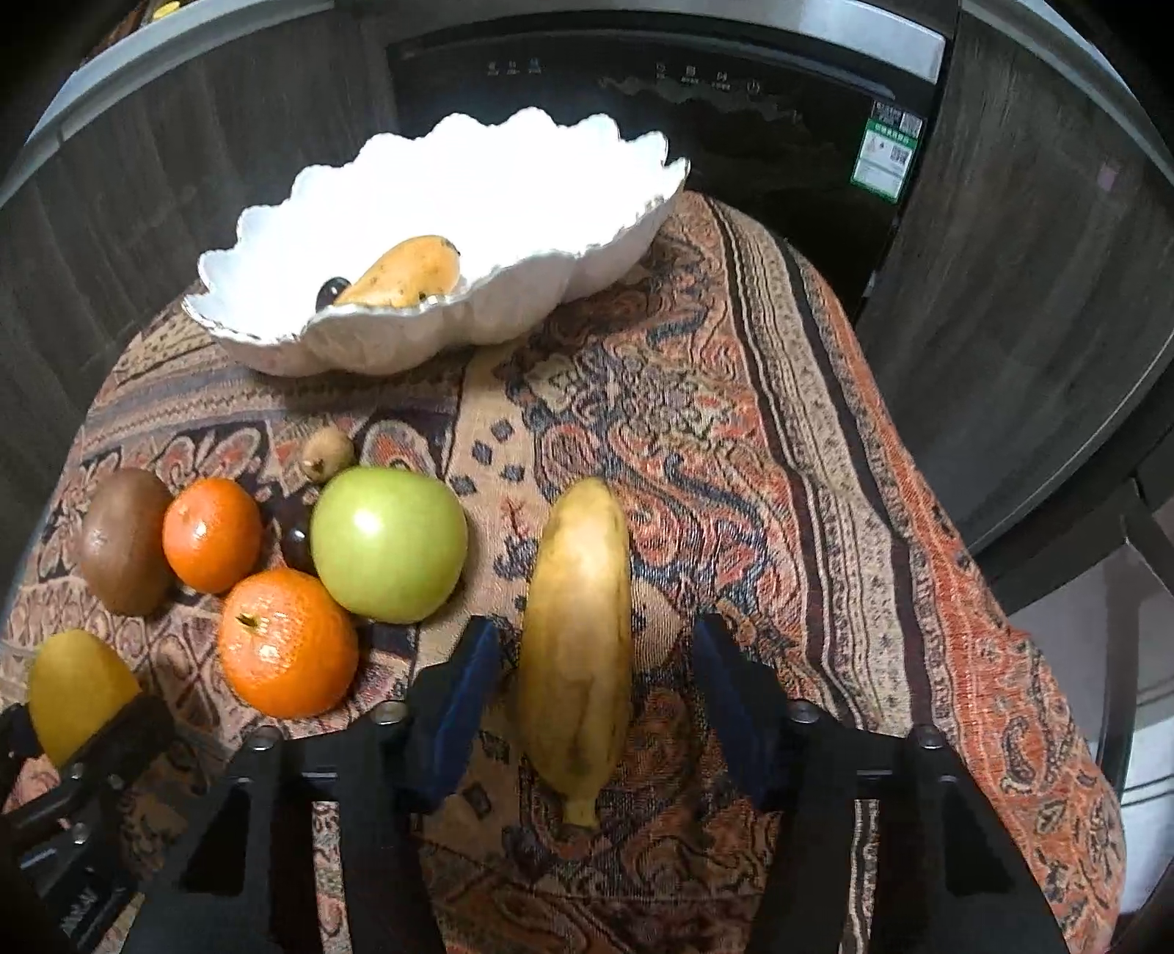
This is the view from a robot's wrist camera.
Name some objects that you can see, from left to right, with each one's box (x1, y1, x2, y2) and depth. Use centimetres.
- patterned tablecloth: [0, 194, 1124, 954]; 17.4 cm
- white scalloped bowl: [183, 109, 689, 376]; 25.4 cm
- dark purple grape: [277, 500, 316, 575]; 15.5 cm
- small brown longan: [300, 426, 356, 484]; 15.3 cm
- green apple: [310, 467, 468, 624]; 11.0 cm
- dark purple grape: [316, 277, 351, 310]; 19.4 cm
- yellow banana: [517, 478, 632, 828]; 10.6 cm

